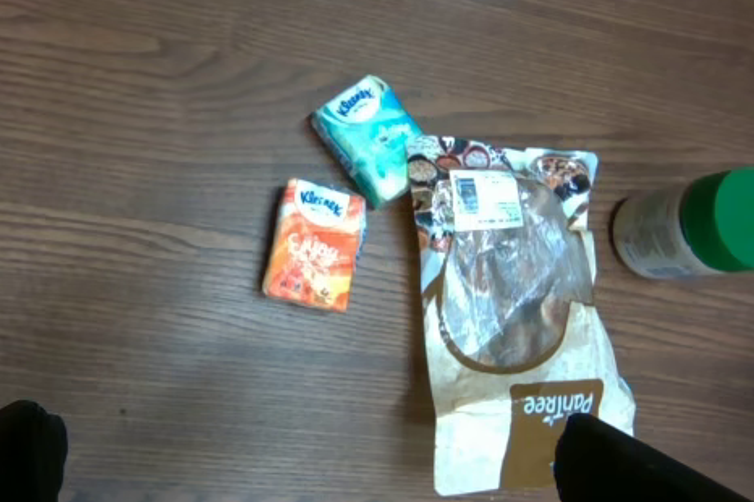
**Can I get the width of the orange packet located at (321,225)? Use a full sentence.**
The width of the orange packet located at (321,225) is 5 centimetres.

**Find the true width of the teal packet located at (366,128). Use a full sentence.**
The physical width of the teal packet located at (366,128) comes out to 7 centimetres.

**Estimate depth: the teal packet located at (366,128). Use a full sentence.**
From the viewpoint of this photo, the teal packet located at (366,128) is 34 centimetres away.

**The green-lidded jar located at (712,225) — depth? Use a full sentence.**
Judging by eye, the green-lidded jar located at (712,225) is 32 centimetres from the camera.

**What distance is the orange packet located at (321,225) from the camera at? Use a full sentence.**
Along the camera's viewing axis, the orange packet located at (321,225) is 32 centimetres out.

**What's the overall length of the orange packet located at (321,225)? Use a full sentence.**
At its longest, the orange packet located at (321,225) measures roughly 7 centimetres.

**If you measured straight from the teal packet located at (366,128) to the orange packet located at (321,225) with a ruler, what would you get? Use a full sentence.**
The orange packet located at (321,225) lies at a distance from the teal packet located at (366,128) of about 7 centimetres.

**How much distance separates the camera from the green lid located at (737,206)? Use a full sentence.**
The green lid located at (737,206) has a depth from the camera of 33 centimetres.

